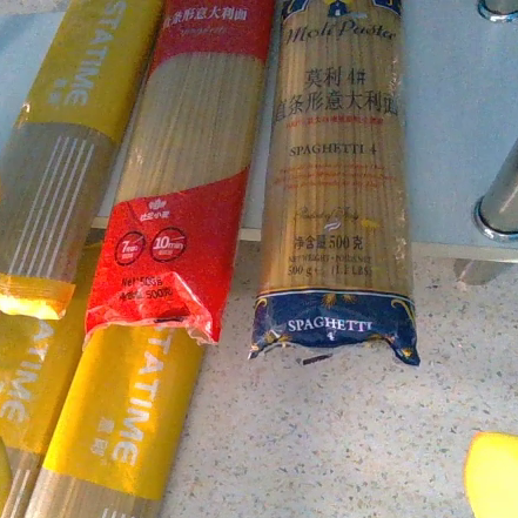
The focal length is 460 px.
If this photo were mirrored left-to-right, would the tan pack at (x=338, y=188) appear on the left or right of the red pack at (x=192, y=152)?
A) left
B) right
A
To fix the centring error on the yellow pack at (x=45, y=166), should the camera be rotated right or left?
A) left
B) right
A
